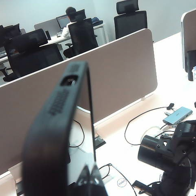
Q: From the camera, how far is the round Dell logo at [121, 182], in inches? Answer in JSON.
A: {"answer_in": 22.9}
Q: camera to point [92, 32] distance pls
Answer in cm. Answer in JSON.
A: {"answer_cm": 350.9}
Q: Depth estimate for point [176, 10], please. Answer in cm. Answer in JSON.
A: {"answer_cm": 274.9}
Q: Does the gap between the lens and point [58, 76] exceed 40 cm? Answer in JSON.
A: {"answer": true}
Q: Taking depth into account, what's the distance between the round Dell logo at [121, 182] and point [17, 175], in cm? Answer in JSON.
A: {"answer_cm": 41.8}
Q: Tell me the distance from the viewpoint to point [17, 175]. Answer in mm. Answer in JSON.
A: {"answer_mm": 730}
